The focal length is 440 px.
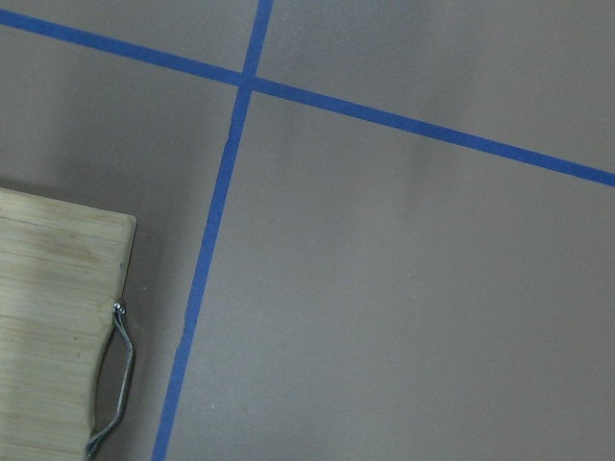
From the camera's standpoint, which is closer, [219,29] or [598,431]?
[219,29]

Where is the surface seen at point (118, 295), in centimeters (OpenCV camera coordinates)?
(-13.5, 4.7, 31.5)

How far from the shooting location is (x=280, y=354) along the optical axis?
1.121 feet

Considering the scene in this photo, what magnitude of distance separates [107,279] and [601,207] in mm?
385

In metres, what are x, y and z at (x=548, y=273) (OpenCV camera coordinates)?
(0.193, 0.036, 0.359)

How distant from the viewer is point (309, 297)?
13.44 inches

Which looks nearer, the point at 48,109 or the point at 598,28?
the point at 48,109

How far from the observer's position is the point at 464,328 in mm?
355

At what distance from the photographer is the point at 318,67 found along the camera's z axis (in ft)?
1.09

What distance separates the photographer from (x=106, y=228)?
30.9 cm

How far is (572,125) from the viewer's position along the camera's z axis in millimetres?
354

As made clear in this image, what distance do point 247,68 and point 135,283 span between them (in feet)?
0.59

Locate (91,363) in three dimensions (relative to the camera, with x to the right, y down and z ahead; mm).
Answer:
(-153, 95, 313)

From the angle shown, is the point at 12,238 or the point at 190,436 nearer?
the point at 12,238

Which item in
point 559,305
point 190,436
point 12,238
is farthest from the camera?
point 559,305

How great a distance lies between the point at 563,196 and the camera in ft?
1.17

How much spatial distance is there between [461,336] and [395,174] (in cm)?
14.0

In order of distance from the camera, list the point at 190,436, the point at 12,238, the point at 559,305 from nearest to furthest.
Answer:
the point at 12,238 < the point at 190,436 < the point at 559,305

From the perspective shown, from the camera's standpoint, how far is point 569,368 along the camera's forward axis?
0.36m

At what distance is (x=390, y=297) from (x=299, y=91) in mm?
172

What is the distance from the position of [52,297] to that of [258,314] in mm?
144

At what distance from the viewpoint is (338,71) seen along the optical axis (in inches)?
13.14

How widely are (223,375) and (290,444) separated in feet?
0.25
